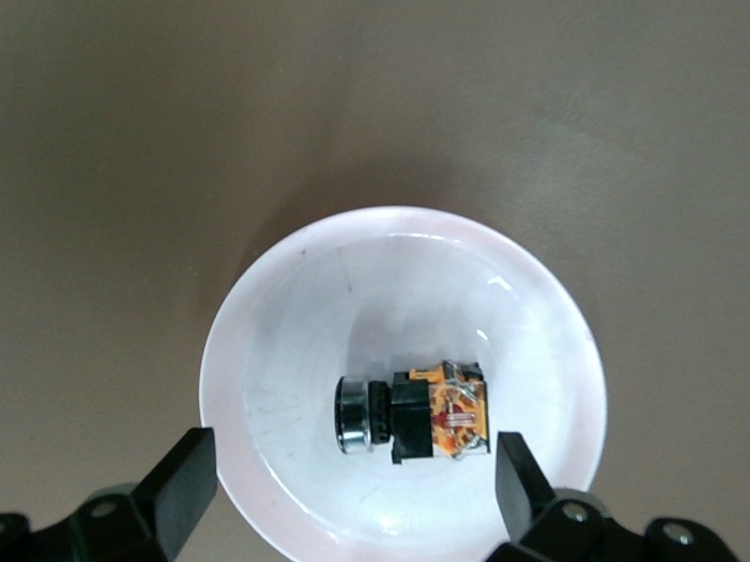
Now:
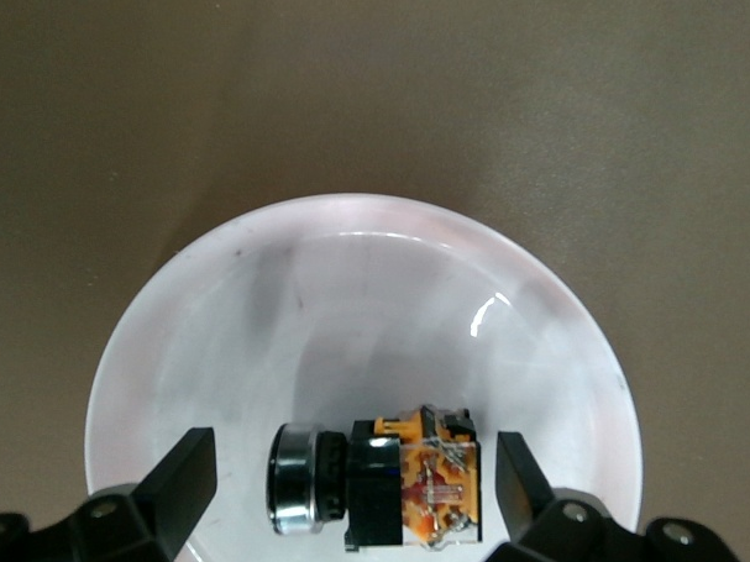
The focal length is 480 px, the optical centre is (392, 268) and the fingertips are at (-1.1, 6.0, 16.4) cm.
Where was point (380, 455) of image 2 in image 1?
[414, 394]
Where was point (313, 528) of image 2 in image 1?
[369, 448]
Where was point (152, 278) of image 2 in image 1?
[243, 274]
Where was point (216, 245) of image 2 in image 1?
[287, 247]
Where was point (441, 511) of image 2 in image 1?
[460, 432]
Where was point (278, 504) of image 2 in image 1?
[344, 430]
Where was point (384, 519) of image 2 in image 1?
[420, 438]
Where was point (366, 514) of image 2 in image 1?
[406, 435]
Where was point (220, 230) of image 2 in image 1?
[291, 237]
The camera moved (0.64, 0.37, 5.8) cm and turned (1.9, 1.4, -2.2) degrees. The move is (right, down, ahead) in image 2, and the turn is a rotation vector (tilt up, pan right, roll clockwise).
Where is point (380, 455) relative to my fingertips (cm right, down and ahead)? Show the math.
Match in image 1: (414, 394)
Lens distortion: small
Without the rotation = (414, 394) rotated by (-1.9, -1.4, 2.2) degrees = (397, 412)
Parallax in y = 412 - 455 = -43 px
Pixels from centre = 412 - 268 = 144 px
Depth = (focal length * move down - pixels from centre * move ahead) / parallax = (480 * 0.37 - 144 * 5.8) / (-43) = (177.6 - 835.2) / (-43) = -657.6 / (-43) = 15.3 cm
Right of the camera = (x - centre x) * depth / focal length = (380 - 392) * 15.3 / 480 = -0.4 cm
Down from the camera = (y - centre y) * depth / focal length = (455 - 268) * 15.3 / 480 = 6.0 cm
From the fingertips = (right, down, depth) - fingertips = (-0.4, 6.0, 15.3) - (-1.1, 6.0, 16.4) = (0.7, 0.0, -1.1) cm
Would closing now pinch that exact spot? yes
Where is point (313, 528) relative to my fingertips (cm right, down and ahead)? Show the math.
Match in image 1: (369, 448)
Lens distortion: small
Without the rotation = (369, 448) rotated by (-1.9, -1.4, 2.2) degrees = (350, 465)
Parallax in y = 465 - 528 = -63 px
Pixels from centre = 465 - 268 = 197 px
Depth = (focal length * move down - pixels from centre * move ahead) / parallax = (480 * 0.37 - 197 * 5.8) / (-63) = (177.6 - 1142.6) / (-63) = -965 / (-63) = 15.3 cm
Right of the camera = (x - centre x) * depth / focal length = (313 - 392) * 15.3 / 480 = -2.5 cm
Down from the camera = (y - centre y) * depth / focal length = (528 - 268) * 15.3 / 480 = 8.3 cm
From the fingertips = (right, down, depth) - fingertips = (-2.5, 8.3, 15.3) - (-1.1, 6.0, 16.4) = (-1.4, 2.3, -1.1) cm
Would closing now pinch that exact spot? no
